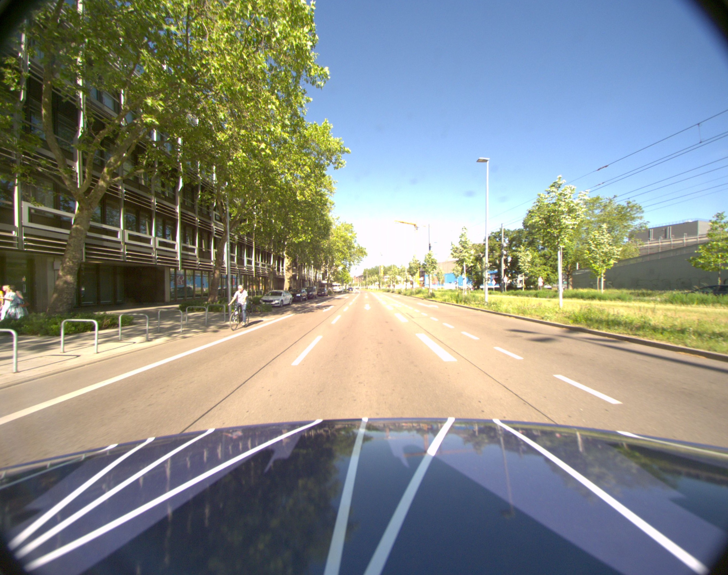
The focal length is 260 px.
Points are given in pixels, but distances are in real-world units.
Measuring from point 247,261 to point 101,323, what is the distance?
82.6ft

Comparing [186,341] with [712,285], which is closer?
[186,341]

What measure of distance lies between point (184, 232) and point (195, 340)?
19918mm

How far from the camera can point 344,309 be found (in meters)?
18.8

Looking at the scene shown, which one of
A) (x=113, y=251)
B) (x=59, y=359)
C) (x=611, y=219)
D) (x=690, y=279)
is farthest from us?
(x=611, y=219)

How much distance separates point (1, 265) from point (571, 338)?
1058 inches

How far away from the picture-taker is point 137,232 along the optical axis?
21.4m

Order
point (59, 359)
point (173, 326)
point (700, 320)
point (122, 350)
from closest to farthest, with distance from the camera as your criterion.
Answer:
1. point (59, 359)
2. point (122, 350)
3. point (700, 320)
4. point (173, 326)

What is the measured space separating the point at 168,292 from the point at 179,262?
281 centimetres

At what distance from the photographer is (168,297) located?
21765 mm

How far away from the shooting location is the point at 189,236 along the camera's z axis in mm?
25092

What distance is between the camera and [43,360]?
20.7ft

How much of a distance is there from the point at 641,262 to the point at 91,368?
181ft

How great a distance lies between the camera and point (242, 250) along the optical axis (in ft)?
116

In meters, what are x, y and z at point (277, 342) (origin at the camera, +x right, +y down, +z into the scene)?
(-2.78, 1.63, 8.09)

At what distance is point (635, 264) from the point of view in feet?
123

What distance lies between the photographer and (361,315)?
1496cm

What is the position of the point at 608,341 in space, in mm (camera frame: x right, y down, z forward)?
(6256, 1326, 6580)

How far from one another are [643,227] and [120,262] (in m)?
79.5

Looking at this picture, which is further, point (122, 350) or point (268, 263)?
point (268, 263)

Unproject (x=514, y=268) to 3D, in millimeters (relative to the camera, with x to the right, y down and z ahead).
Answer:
(36429, -5405, 62626)

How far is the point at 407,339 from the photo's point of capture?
7.95m

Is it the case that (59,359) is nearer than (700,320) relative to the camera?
Yes
